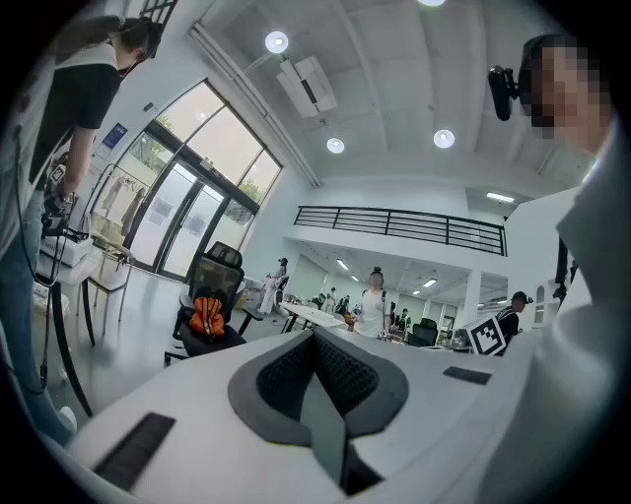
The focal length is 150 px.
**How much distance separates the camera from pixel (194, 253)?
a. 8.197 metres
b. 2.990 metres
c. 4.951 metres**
b. 2.990 metres

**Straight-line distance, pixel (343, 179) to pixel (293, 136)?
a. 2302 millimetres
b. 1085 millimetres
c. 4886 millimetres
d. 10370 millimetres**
a. 2302 millimetres

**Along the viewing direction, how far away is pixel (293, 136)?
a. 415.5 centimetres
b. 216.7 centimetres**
a. 415.5 centimetres

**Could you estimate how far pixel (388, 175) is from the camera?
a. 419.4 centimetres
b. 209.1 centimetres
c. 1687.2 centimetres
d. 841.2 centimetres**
a. 419.4 centimetres

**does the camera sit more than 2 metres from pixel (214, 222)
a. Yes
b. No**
a. Yes

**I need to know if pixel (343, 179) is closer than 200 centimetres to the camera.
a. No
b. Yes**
a. No

